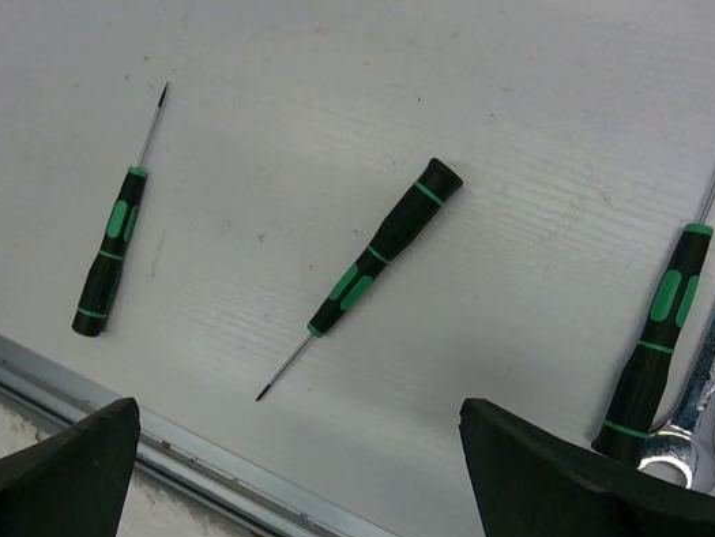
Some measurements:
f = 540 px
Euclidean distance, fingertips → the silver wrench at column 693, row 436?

approximately 17.4 cm

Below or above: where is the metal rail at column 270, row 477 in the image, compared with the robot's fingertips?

below

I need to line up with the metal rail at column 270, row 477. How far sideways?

1.5 cm to the left

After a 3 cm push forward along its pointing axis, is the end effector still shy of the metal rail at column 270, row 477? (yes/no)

yes

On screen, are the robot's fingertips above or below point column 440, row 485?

above

